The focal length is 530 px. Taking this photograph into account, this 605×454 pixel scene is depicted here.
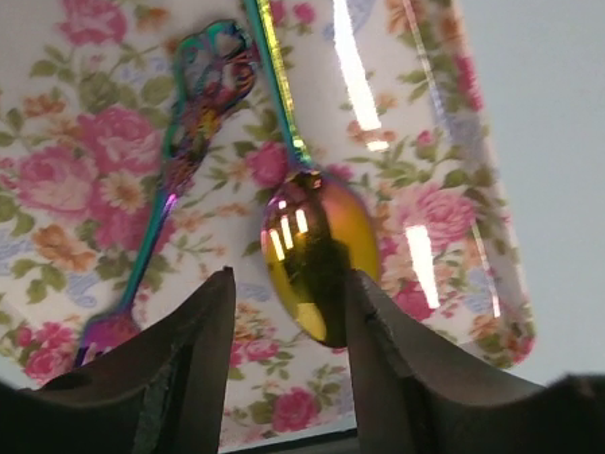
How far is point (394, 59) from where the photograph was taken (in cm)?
16.6

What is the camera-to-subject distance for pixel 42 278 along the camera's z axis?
0.705ft

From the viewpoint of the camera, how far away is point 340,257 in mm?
181

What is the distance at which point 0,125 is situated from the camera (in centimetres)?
17.2

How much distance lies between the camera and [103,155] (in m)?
0.181

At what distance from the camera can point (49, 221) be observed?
0.197 metres

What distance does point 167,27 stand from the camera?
0.156 meters

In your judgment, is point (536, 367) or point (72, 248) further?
point (536, 367)

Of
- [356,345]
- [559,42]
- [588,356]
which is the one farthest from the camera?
[588,356]

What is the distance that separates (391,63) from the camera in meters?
0.167

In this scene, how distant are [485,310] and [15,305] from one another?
0.207 metres

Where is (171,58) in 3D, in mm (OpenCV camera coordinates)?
(-40, -52, 161)

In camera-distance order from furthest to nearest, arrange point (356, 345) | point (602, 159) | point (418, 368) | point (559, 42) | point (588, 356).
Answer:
point (588, 356)
point (602, 159)
point (559, 42)
point (356, 345)
point (418, 368)

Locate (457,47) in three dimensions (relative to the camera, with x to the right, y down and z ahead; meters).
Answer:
(0.045, -0.052, 0.152)

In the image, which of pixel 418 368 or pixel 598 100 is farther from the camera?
pixel 598 100

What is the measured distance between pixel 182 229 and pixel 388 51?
9.9 cm

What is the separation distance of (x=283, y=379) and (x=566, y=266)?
14.1cm

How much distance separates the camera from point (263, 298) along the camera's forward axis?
0.227 metres

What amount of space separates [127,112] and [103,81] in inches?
0.48

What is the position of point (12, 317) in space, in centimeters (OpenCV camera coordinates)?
(-12.5, 3.9, 22.4)

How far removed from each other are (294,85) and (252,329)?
0.117m

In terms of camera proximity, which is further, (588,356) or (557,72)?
(588,356)

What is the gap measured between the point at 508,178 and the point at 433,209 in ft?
0.099
